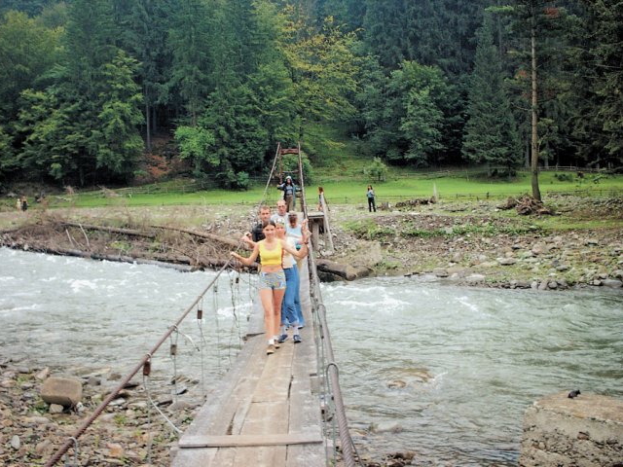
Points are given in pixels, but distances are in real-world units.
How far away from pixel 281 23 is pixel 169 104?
1339 centimetres

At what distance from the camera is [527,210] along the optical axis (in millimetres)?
24672

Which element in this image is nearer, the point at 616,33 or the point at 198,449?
the point at 198,449

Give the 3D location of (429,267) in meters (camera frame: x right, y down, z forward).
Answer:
(4.04, 1.15, 19.75)

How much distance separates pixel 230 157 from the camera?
1782 inches

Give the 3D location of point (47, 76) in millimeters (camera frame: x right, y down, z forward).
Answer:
(-21563, -12827, 47157)

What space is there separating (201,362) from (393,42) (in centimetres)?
5357

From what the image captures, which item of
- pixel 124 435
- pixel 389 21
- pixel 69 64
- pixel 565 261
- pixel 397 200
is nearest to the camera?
pixel 124 435

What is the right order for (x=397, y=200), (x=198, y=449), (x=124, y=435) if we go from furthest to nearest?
1. (x=397, y=200)
2. (x=124, y=435)
3. (x=198, y=449)

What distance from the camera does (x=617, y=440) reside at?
573 cm

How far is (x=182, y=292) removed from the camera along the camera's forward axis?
17.2 m

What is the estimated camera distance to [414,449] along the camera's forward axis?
715 cm

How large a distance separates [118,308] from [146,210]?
48.8 ft

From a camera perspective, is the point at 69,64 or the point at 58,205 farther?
the point at 69,64

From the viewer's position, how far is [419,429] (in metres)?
7.71

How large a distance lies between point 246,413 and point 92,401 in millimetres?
4208

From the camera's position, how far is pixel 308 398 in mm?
5781

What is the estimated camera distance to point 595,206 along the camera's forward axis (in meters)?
25.4

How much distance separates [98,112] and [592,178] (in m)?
35.9

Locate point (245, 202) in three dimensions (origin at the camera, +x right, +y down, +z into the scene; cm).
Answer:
(-386, -180, 3397)

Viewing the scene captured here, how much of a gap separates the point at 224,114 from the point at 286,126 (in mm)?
5963

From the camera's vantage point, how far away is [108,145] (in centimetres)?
4381

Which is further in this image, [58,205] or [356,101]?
[356,101]
